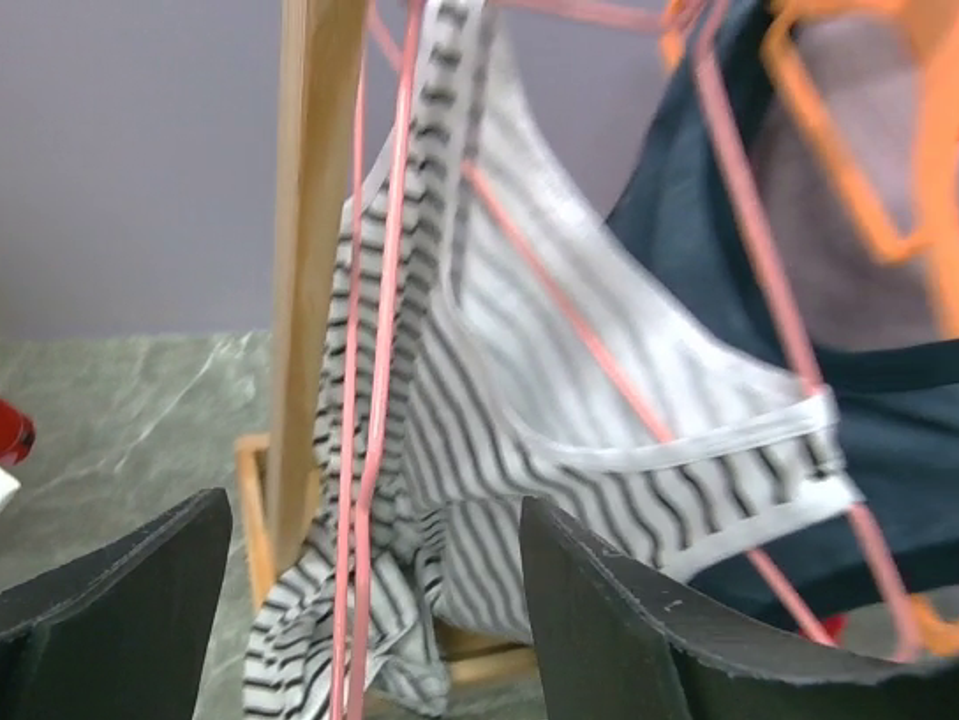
1. Would cropping away the left half of the photo leave the part of the navy garment at column 903, row 397 in it? Format: JSON
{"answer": "yes"}
2. If only the left half of the picture were kept, would the part of the navy garment at column 903, row 397 be cropped out? Format: JSON
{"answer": "yes"}
